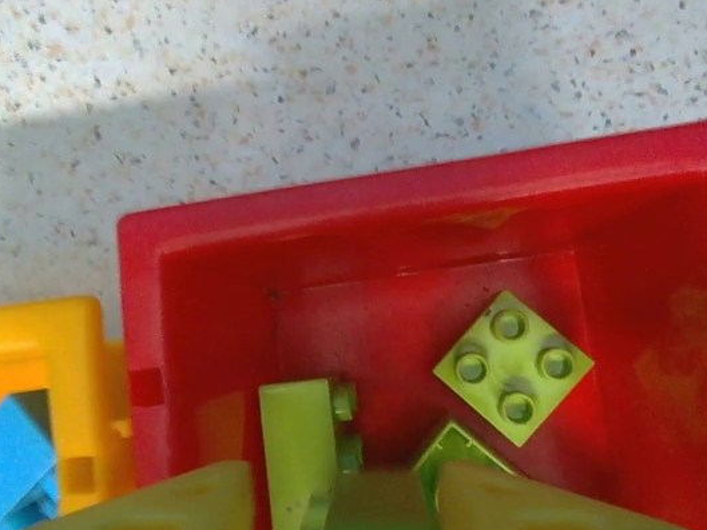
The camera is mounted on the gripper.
Question: Would moving the gripper ahead by 4.9 cm carry its fingertips past the red bin at <443, 187>?
(A) Yes (B) No
Answer: (A)

Question: Seen in this image, does the red bin at <443, 187> lie left or right of the gripper?
(A) right (B) left
Answer: (A)

Question: To steer the gripper away from the red bin at <443, 187>, which vertical direction in the image is correct?
(A) down (B) up
Answer: (A)

